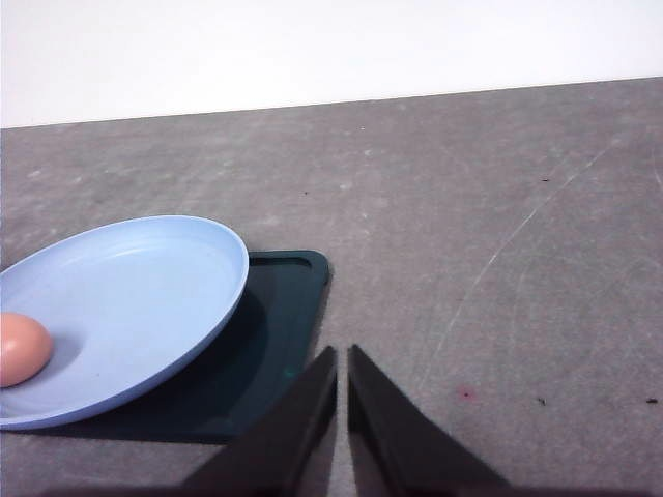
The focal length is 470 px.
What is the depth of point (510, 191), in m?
0.42
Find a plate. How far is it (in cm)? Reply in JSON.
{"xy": [132, 297], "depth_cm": 33.6}
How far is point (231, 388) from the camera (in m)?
0.27
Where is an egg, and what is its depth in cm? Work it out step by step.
Pixel: (26, 344)
Edges: (26, 316), (26, 379)
Size in pixels = 379 - 316 = 63 px
Real size ~ 3.6 cm
Depth = focal length * real size / size in pixels = 470 * 3.6 / 63 = 26.9 cm
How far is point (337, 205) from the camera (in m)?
0.44
